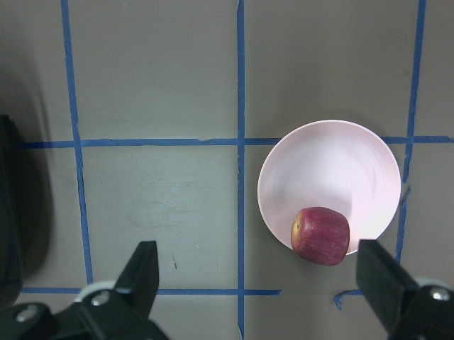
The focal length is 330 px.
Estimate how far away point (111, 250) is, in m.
0.511
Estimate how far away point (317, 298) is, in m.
0.518
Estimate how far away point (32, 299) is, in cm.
53.0
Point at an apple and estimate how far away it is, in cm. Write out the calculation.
Pixel: (320, 229)
Edge pixels: (292, 225), (348, 244)
Apparent span = √((348 - 292)² + (244 - 225)²) = 59 px
Physical span ≈ 7.7 cm
Depth = focal length · physical span / apparent span = 330 · 7.7 / 59 = 43.1 cm
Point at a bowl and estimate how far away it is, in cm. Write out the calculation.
Pixel: (333, 164)
Edge pixels: (259, 178), (399, 192)
Apparent span = √((399 - 259)² + (192 - 178)²) = 141 px
Physical span ≈ 19.5 cm
Depth = focal length · physical span / apparent span = 330 · 19.5 / 141 = 45.6 cm
